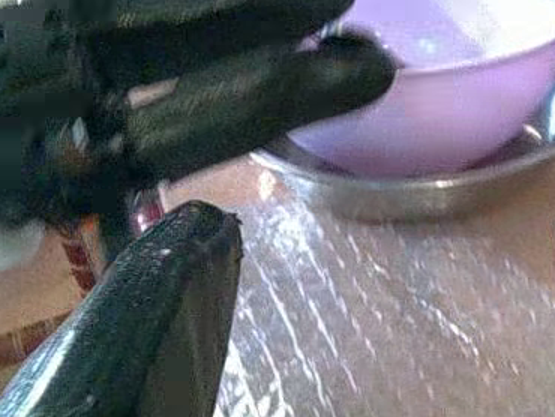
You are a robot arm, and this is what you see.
Is the surface at (308, 216) nearer than 140 mm to the camera or not? Return JSON.
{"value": false}
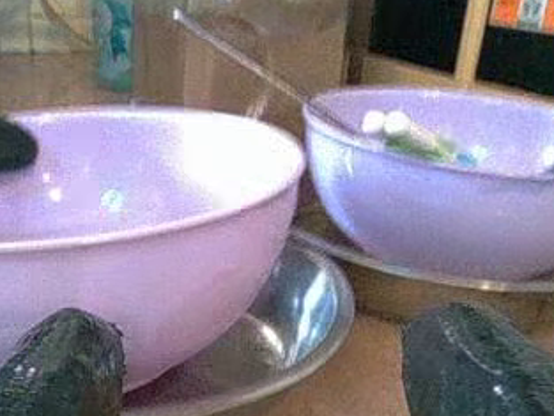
Is the surface at (18, 268) nearer than 300 mm to the camera or not? Return JSON.
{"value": true}
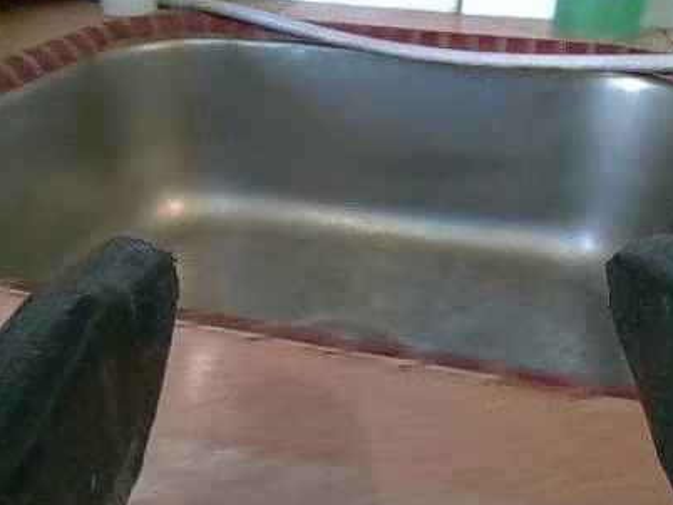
Is the surface at (323, 345) nearer than 300 mm to the camera or not? Return JSON.
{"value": true}
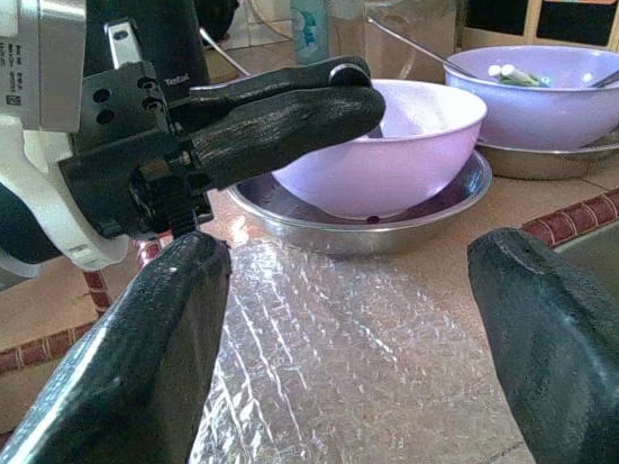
Is the surface at (14, 103) nearer than 240 mm to the camera or not? Return JSON.
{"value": true}
